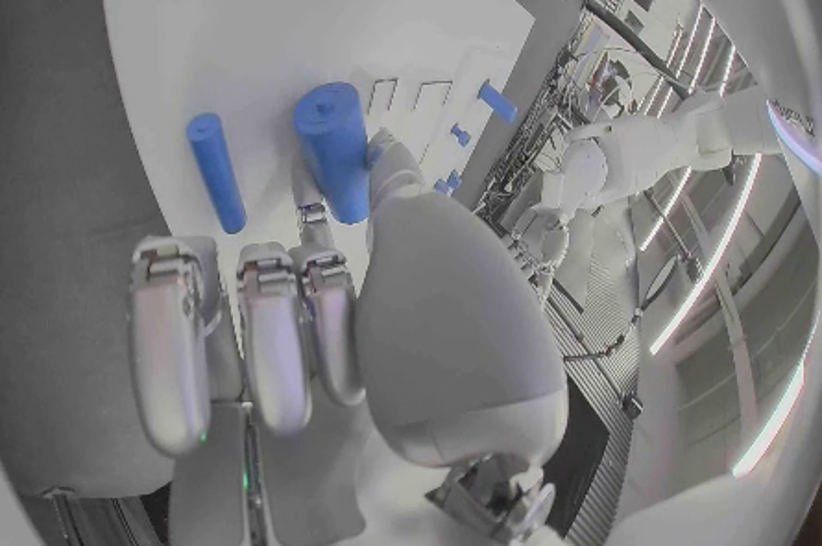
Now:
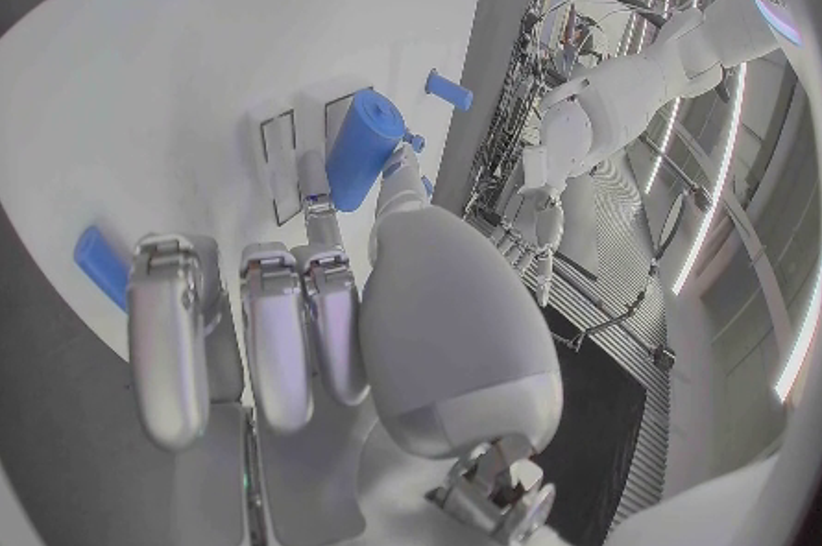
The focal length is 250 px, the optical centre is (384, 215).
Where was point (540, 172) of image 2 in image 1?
[556, 195]
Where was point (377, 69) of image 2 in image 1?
[452, 67]
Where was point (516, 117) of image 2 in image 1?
[535, 141]
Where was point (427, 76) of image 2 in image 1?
[482, 84]
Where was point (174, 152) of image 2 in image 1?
[304, 77]
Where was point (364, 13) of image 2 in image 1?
[456, 19]
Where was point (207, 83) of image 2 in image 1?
[346, 31]
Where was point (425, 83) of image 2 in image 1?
[479, 90]
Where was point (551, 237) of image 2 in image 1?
[554, 256]
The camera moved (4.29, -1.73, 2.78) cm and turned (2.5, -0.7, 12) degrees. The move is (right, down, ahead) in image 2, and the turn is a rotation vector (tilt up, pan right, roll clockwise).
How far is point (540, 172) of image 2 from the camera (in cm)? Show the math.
Same point in image 1: (556, 195)
Lens distortion: too large to triangulate
Depth ≈ 31.8 cm
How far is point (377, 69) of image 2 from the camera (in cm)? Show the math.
Same point in image 1: (452, 67)
Lens distortion: too large to triangulate
Depth ≈ 16.6 cm
